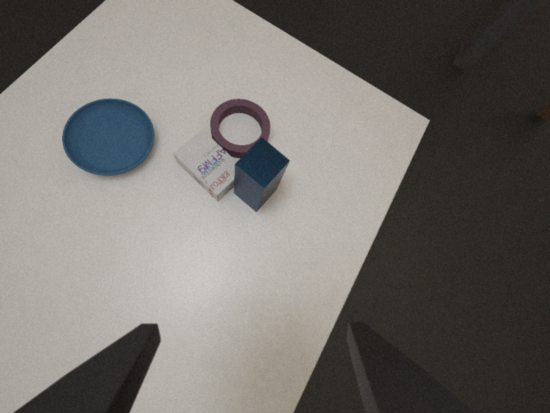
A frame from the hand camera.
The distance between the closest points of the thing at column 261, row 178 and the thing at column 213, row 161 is 6 mm.
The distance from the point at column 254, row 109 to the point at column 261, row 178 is 194 mm.
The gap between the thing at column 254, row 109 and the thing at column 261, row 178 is 28 mm.
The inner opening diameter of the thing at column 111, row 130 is 128 mm.
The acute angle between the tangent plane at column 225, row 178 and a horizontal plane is 0°.
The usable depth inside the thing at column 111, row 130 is 17 mm.
